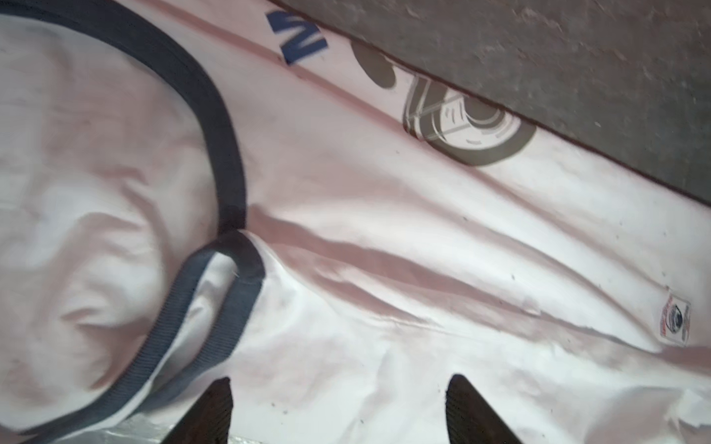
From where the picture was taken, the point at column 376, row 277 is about 21.5 centimeters away.
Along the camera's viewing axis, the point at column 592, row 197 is 27.4 centimeters out.
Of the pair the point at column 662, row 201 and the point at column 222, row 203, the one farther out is the point at column 662, row 201.
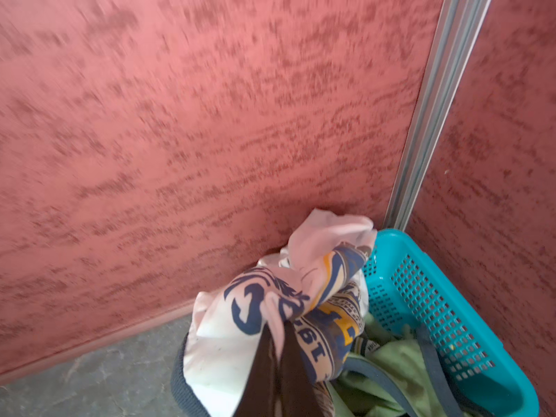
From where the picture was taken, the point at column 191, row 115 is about 25.9 centimeters away.
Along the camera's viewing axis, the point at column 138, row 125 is 24.8 centimeters out.
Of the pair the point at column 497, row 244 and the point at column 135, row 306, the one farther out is the point at column 135, row 306.
